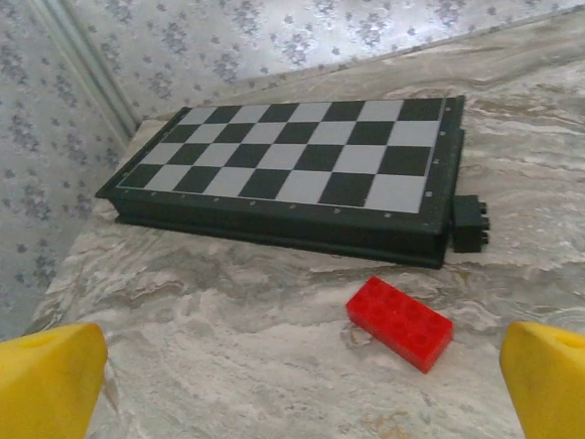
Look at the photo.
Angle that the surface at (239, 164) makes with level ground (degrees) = 0
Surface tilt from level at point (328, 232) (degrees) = 89
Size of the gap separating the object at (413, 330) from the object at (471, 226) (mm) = 61
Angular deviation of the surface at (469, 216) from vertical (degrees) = 85
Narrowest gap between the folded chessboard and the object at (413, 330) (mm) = 30
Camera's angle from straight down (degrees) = 48
